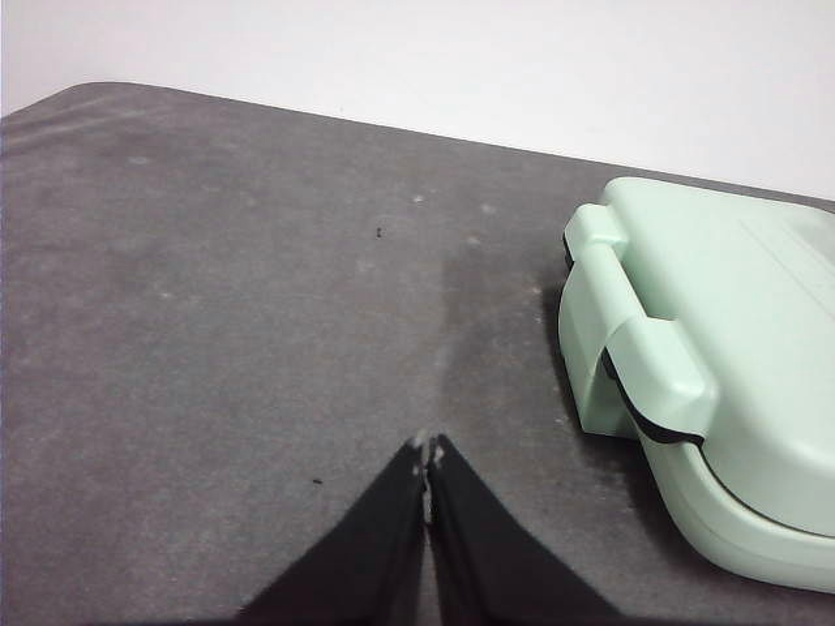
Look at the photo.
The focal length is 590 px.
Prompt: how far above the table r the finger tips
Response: approx. 4.5 in

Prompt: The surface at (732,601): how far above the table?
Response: approx. 0.0 in

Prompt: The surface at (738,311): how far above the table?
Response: approx. 3.5 in

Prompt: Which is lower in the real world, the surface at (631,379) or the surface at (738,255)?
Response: the surface at (631,379)

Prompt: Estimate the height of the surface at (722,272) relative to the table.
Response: approx. 3.5 in

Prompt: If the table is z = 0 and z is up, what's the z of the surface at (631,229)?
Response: approx. 3.3 in

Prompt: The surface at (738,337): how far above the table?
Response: approx. 3.5 in

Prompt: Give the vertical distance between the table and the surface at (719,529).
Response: approx. 1.7 in

